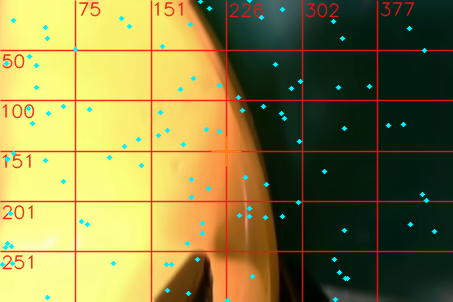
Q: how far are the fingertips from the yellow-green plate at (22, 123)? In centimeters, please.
~7 cm

